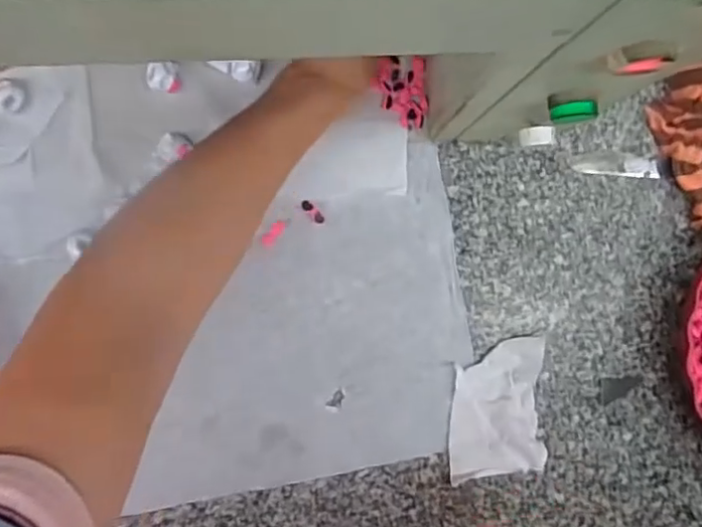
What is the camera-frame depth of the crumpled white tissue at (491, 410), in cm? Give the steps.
Edge pixels: (505, 339), (504, 475)
Physical size across the view ~ 11.3 cm
Size in the image = sqrt((505 - 504)**2 + (475 - 339)**2) = 136 px
Focal length ~ 580 px
Distance = focal length * physical size / size in the image = 580 * 11.3 / 136 = 48.2 cm
